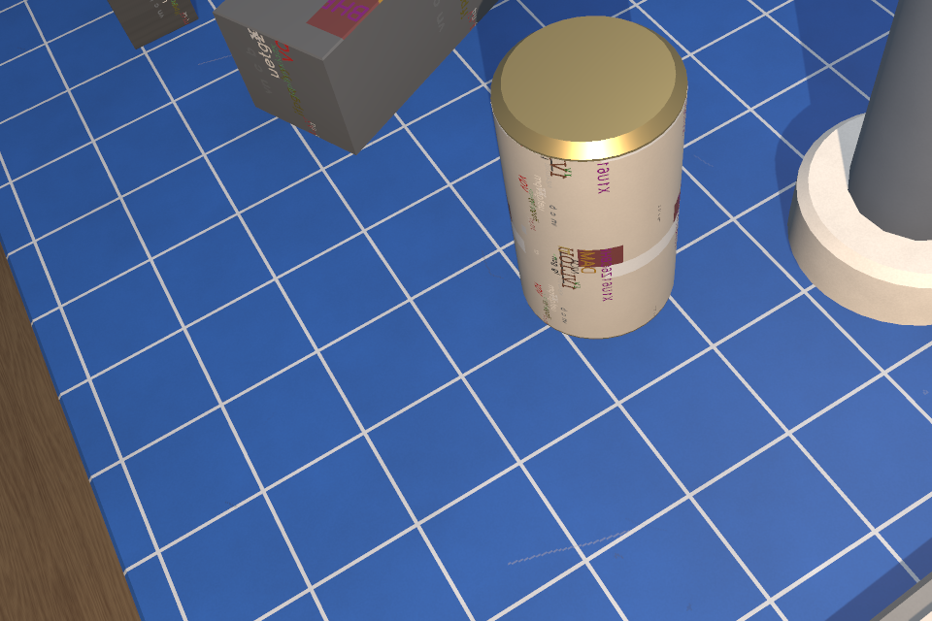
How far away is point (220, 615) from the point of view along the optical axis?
1.216 feet

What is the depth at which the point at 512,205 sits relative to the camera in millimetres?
362

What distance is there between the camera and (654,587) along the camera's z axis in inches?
13.92

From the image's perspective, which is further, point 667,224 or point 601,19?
point 667,224

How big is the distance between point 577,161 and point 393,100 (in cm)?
20.0

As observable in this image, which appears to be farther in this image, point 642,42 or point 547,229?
point 547,229

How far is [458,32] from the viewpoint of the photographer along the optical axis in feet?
1.680

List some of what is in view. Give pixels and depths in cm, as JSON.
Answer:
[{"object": "can", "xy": [592, 170], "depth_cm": 31.5}]

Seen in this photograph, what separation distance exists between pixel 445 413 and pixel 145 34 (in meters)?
0.299

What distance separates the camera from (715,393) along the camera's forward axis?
391 mm

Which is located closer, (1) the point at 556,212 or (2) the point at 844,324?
(1) the point at 556,212

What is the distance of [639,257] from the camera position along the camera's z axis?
1.191ft

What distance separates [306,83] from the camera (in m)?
0.458

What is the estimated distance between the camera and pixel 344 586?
370 mm

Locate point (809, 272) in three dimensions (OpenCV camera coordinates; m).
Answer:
(0.142, -0.016, 0.405)

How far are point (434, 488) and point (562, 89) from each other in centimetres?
16.3

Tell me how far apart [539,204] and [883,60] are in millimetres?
130

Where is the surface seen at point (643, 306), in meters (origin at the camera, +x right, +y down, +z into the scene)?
(0.071, -0.002, 0.394)
